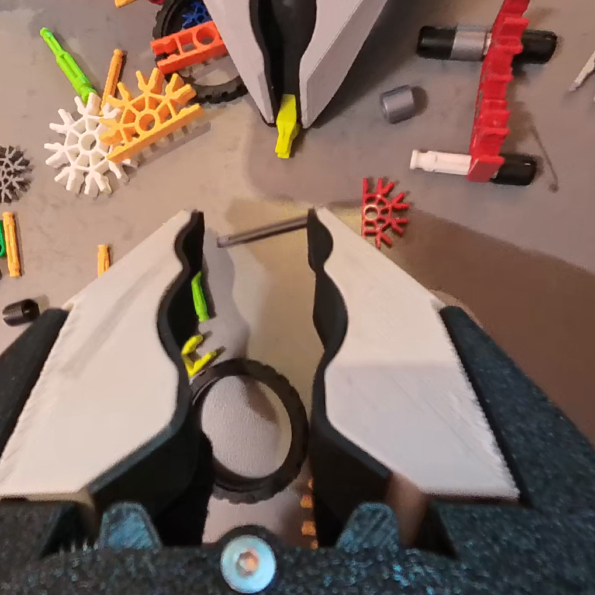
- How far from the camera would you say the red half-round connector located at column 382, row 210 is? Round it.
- 0.15 m
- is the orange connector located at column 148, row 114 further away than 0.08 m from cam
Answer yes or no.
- Yes
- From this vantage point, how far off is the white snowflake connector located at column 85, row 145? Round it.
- 0.17 m
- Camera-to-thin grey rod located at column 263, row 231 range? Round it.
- 0.16 m
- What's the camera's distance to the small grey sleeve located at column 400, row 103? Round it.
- 0.14 m
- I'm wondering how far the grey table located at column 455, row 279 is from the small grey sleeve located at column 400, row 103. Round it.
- 0.06 m
